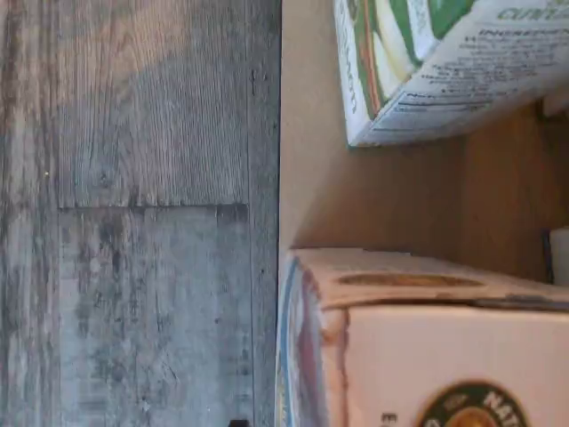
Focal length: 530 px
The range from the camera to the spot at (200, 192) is 37 cm.
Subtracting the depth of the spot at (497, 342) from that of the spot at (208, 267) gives 28 cm.
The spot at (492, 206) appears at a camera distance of 29 cm.
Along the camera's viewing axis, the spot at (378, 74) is 18 cm out.
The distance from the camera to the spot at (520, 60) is 14 cm.
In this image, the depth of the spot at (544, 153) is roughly 29 cm.
